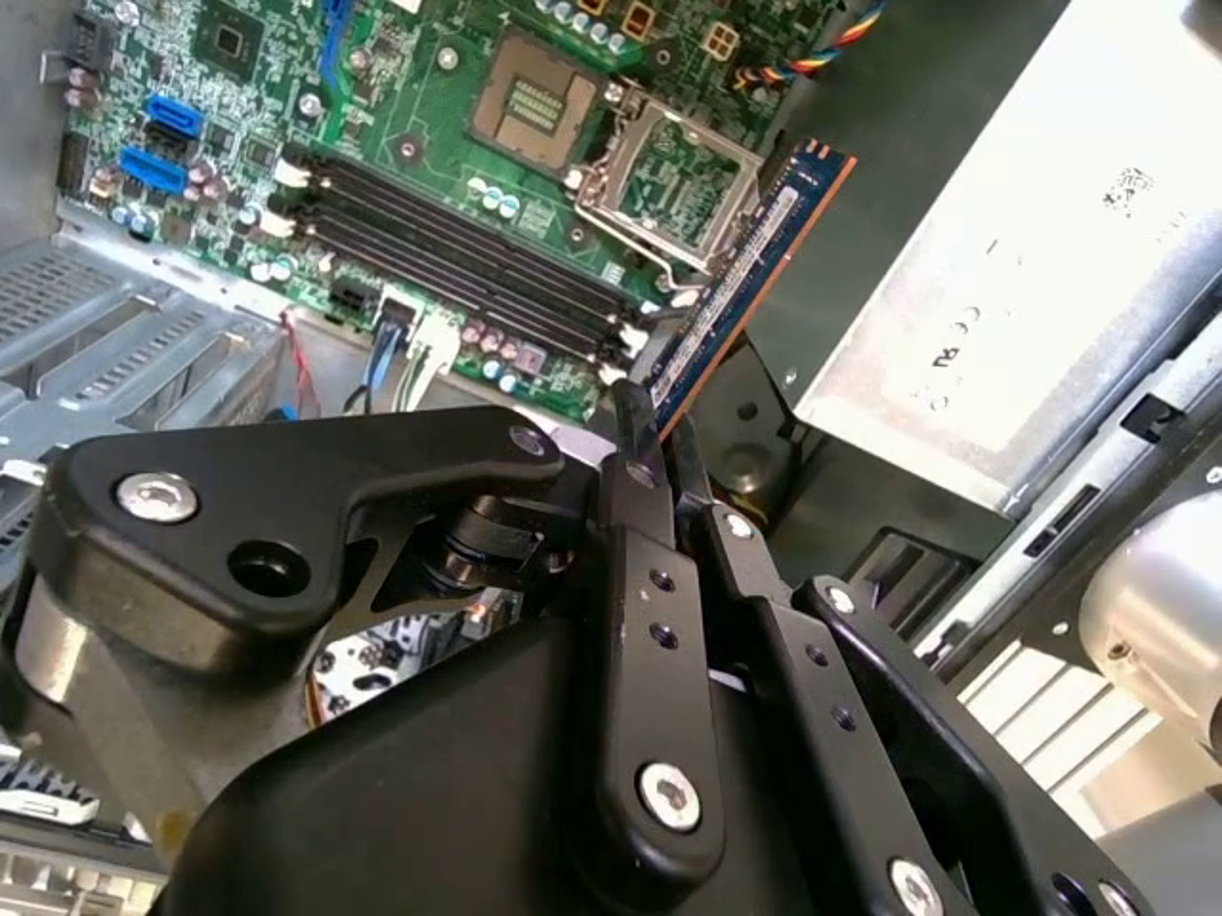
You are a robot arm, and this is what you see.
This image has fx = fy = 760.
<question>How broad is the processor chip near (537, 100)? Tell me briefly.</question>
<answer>Something like 40 mm.</answer>
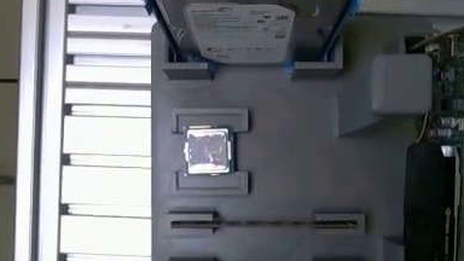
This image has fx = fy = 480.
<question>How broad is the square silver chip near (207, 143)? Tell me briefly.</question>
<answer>Something like 35 mm.</answer>
